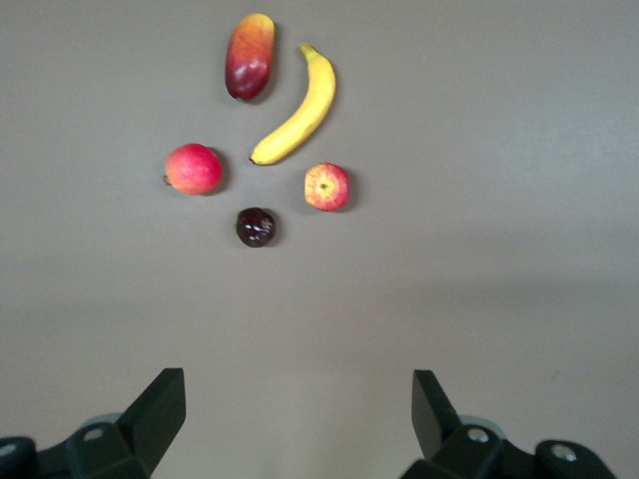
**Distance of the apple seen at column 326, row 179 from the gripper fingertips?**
40.0 centimeters.

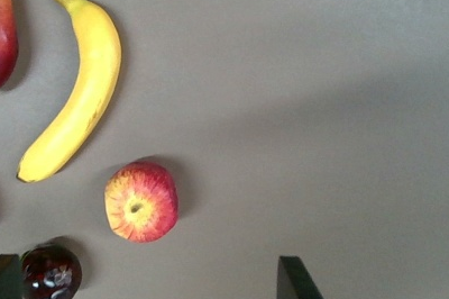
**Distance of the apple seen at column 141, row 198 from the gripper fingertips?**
21.8 centimeters.

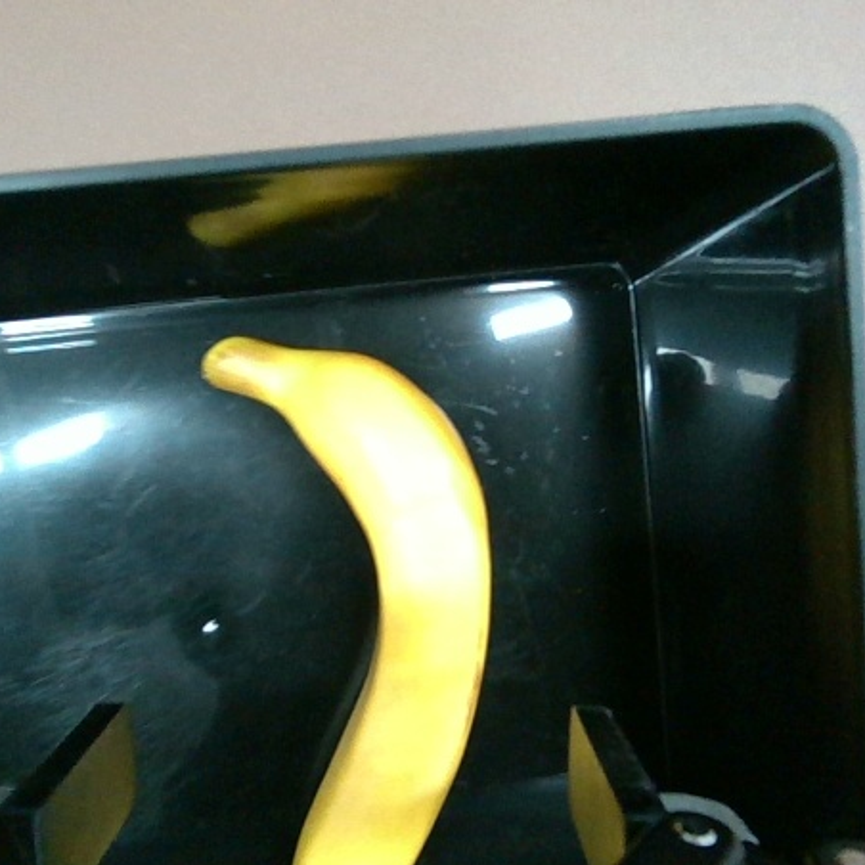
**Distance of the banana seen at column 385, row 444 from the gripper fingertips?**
8.0 centimeters.

